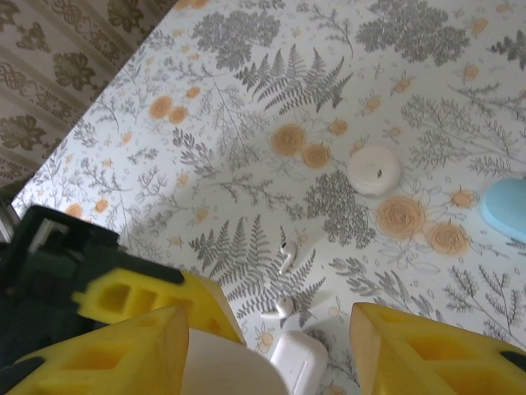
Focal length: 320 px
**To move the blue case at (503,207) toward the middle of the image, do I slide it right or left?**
left

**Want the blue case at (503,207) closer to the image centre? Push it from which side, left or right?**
right

